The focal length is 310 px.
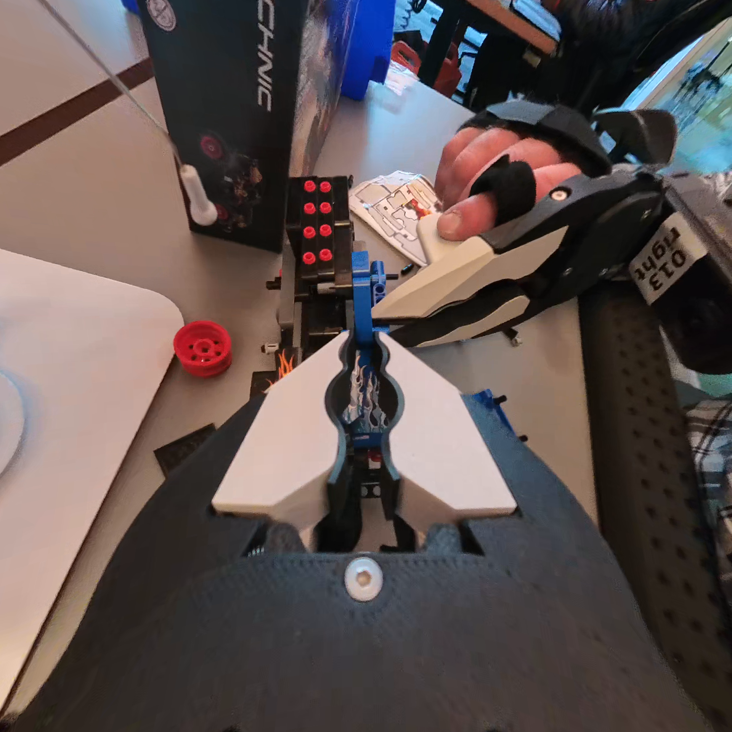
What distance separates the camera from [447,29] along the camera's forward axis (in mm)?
1149

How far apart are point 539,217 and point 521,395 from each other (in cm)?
17.5

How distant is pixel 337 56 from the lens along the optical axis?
0.798ft

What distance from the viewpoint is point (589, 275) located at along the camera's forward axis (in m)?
0.190

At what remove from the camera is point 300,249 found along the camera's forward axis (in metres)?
0.163

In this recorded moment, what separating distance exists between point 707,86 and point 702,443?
4.556 metres

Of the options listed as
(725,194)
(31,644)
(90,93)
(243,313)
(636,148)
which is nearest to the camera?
(31,644)

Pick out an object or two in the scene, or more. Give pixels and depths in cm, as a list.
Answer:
- white board [79,356]: 17.5 cm
- table [99,198]: 22.4 cm
- flame sticker [368,396]: 14.4 cm
- dark set box [237,99]: 16.0 cm
- sticker sheet [392,202]: 32.1 cm
- red wheel hub [203,348]: 19.5 cm

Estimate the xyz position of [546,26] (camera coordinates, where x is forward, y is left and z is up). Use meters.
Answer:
(1.094, -0.642, 1.211)

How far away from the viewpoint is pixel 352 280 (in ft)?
0.470

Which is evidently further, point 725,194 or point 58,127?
point 725,194

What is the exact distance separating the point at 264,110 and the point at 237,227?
0.085 m

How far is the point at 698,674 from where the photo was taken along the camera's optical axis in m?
0.192

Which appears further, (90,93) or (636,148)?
(636,148)

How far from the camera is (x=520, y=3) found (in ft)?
3.546

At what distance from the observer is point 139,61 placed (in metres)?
0.297

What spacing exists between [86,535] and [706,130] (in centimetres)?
487.5

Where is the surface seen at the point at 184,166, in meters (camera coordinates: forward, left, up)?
(0.108, 0.064, 0.070)
